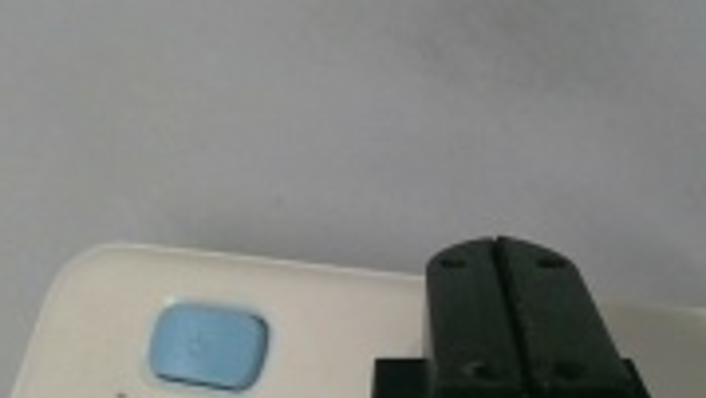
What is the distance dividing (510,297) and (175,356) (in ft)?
0.200

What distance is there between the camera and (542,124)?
16.0cm

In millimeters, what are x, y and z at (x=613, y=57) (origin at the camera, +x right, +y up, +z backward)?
(50, 27, -162)

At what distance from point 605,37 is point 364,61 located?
1.90 inches

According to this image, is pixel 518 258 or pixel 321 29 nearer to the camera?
pixel 518 258

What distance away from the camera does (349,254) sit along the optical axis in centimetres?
16.1

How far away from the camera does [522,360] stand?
0.077 m

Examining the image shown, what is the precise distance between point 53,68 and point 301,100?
0.064 m

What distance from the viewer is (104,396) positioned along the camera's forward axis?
5.18 inches

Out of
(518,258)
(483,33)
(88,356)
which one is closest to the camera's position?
(518,258)

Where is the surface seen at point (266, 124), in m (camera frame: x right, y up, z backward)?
(-0.017, 0.015, -0.179)

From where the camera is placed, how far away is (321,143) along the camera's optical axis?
173 millimetres

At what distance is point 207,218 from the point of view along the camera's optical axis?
0.571 ft

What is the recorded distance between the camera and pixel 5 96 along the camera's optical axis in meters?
0.205

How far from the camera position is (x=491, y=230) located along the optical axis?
6.08 inches

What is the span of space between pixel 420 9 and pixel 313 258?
57mm

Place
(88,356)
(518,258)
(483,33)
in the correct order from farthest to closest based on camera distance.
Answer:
(483,33), (88,356), (518,258)

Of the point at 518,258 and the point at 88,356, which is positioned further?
the point at 88,356

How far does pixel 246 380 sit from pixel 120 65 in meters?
0.099

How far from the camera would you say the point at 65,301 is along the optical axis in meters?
0.141

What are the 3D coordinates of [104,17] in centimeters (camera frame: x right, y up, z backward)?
(-5.7, 4.2, -20.6)

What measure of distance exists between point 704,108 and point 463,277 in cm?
8.1
